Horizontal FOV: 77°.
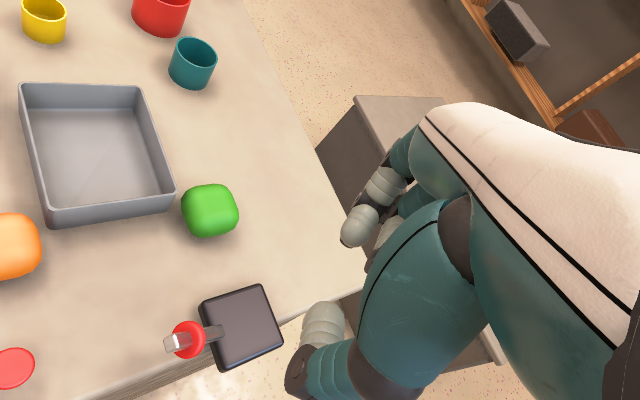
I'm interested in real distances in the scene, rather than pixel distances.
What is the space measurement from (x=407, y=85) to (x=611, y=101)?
4.793ft

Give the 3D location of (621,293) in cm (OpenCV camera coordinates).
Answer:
(3.9, 1.2, 5.2)

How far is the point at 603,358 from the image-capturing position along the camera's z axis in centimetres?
5.2

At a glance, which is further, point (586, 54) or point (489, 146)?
point (586, 54)

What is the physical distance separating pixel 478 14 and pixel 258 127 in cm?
314.1

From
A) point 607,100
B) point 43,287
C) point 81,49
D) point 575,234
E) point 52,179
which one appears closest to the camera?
point 575,234

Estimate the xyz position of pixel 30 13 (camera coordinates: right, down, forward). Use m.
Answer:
(-0.438, -0.282, 0.612)

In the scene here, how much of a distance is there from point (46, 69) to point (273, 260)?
1.536 feet

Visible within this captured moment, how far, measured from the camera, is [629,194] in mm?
59

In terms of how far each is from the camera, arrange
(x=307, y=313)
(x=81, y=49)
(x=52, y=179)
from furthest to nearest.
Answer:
(x=81, y=49) > (x=52, y=179) > (x=307, y=313)

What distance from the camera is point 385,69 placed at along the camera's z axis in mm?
2990

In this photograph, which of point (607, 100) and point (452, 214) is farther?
point (607, 100)

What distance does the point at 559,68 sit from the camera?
10.316ft

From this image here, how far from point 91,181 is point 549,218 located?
0.634 meters

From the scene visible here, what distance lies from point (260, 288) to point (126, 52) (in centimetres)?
49.3

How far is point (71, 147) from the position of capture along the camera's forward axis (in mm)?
591

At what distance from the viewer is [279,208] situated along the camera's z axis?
2.428 feet

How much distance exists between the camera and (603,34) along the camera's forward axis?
290.2cm

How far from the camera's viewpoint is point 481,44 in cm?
416.4

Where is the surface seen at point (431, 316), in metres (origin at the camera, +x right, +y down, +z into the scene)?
(0.024, 0.026, 0.089)

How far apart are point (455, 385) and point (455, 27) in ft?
11.820

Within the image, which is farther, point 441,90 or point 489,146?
point 441,90

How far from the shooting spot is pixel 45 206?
0.492m
